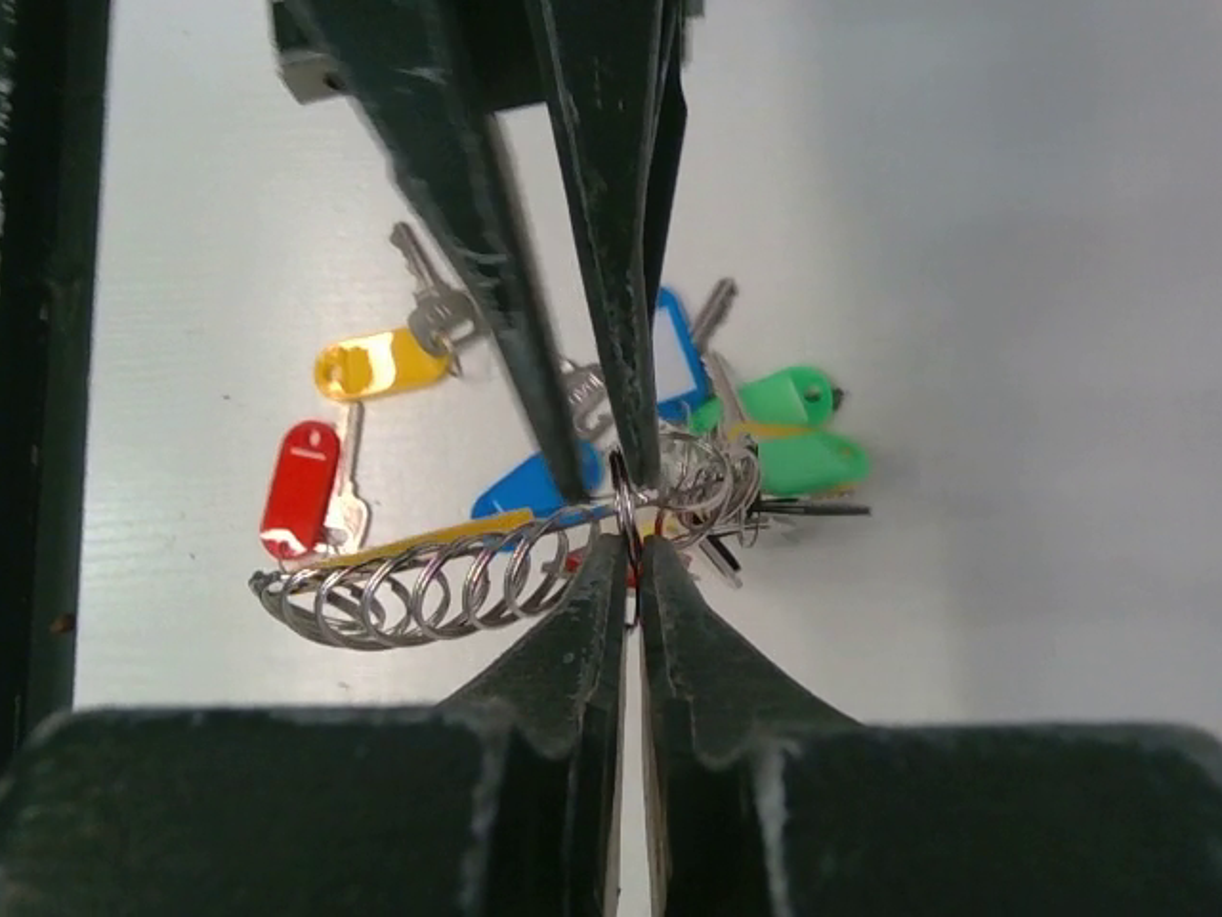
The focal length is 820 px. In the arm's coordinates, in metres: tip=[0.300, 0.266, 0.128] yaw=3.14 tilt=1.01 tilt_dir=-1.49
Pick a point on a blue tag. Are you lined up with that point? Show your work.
Blue tag: at (678, 363)
Where the gripper would land if lowered straight down: (683, 552)
Offset right in the picture ~ 0.000 m
Offset up in the picture ~ 0.061 m
Picture right, in the arm's axes = (cos(yaw), sin(yaw)) = (cos(3.14), sin(3.14)) = (-1.000, 0.002)
Picture up, in the arm's axes = (-sin(yaw), cos(yaw)) = (-0.002, -1.000)
Move = offset right * picture right + offset up * picture up = 0.000 * (-1.000, 0.002) + 0.061 * (-0.002, -1.000) = (0.000, -0.061) m
Goal = tip + move = (0.300, 0.266) + (0.000, -0.061) = (0.300, 0.205) m
Length of the move = sqrt(0.000**2 + (-0.061)**2) = 0.061 m
Lined up (within 0.02 m)? 0.061 >= 0.02, so no
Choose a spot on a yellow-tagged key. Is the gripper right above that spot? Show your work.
Yellow-tagged key: at (380, 363)
Where the gripper would land if lowered straight down: (683, 552)
Offset right in the picture ~ -0.104 m
Offset up in the picture ~ 0.066 m
Picture right, in the arm's axes = (cos(yaw), sin(yaw)) = (cos(3.14), sin(3.14)) = (-1.000, 0.002)
Picture up, in the arm's axes = (-sin(yaw), cos(yaw)) = (-0.002, -1.000)
Move = offset right * picture right + offset up * picture up = -0.104 * (-1.000, 0.002) + 0.066 * (-0.002, -1.000) = (0.104, -0.066) m
Goal = tip + move = (0.300, 0.266) + (0.104, -0.066) = (0.404, 0.200) m
Length of the move = sqrt(0.104**2 + (-0.066)**2) = 0.123 m
Lined up (within 0.02 m)? 0.123 >= 0.02, so no
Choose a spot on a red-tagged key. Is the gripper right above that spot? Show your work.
Red-tagged key: at (306, 459)
Where the gripper would land if lowered straight down: (683, 552)
Offset right in the picture ~ -0.130 m
Offset up in the picture ~ 0.033 m
Picture right, in the arm's axes = (cos(yaw), sin(yaw)) = (cos(3.14), sin(3.14)) = (-1.000, 0.002)
Picture up, in the arm's axes = (-sin(yaw), cos(yaw)) = (-0.002, -1.000)
Move = offset right * picture right + offset up * picture up = -0.130 * (-1.000, 0.002) + 0.033 * (-0.002, -1.000) = (0.130, -0.033) m
Goal = tip + move = (0.300, 0.266) + (0.130, -0.033) = (0.430, 0.233) m
Length of the move = sqrt(0.130**2 + (-0.033)**2) = 0.134 m
Lined up (within 0.02 m)? 0.134 >= 0.02, so no
